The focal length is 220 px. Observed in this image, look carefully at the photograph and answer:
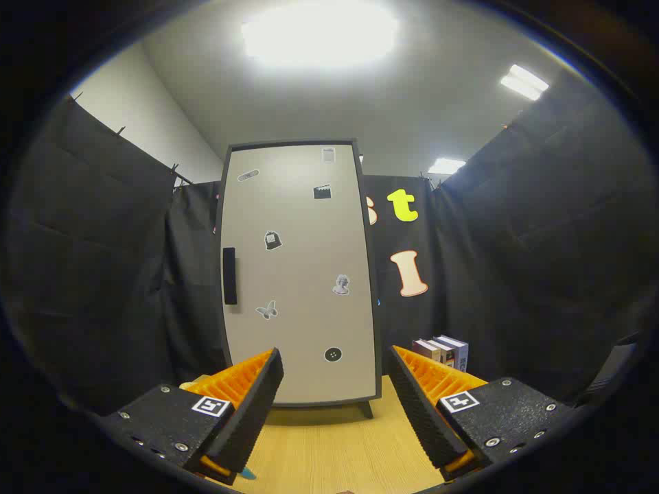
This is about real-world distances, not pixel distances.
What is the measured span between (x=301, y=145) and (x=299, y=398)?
2.540 ft

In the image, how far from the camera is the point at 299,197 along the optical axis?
1.744 ft

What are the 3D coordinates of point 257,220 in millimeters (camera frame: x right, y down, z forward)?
(-173, -73, 510)

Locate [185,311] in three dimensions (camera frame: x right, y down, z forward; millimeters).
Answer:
(-848, 428, 1033)

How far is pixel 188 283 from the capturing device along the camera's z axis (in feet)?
3.584

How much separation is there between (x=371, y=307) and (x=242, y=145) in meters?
0.626

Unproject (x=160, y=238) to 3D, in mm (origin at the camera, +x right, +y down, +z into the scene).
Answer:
(-1066, -65, 1084)

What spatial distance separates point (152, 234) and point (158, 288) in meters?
0.373

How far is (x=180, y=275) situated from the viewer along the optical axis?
1087mm

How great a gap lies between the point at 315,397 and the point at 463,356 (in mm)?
407

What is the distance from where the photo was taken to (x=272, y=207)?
0.521 meters

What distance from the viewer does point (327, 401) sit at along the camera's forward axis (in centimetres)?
41.4

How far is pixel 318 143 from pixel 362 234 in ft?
1.115

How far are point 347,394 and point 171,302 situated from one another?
1.145 metres

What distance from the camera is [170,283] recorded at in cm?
105.5

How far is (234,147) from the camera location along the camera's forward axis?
0.559 metres

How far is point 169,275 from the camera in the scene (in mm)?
1070

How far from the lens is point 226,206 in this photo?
0.511 m
